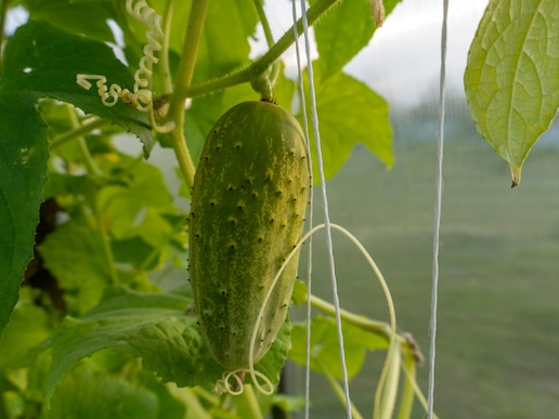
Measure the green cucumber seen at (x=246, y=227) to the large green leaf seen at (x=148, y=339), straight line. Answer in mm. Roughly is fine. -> 97
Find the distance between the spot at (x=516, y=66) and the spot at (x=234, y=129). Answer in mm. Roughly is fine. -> 114
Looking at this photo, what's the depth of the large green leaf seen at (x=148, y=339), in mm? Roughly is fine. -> 446
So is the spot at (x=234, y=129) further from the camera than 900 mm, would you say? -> no
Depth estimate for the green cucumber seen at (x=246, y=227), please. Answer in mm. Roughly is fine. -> 379
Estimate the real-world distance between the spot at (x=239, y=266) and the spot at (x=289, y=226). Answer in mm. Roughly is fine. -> 27
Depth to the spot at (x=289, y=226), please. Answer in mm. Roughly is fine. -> 389
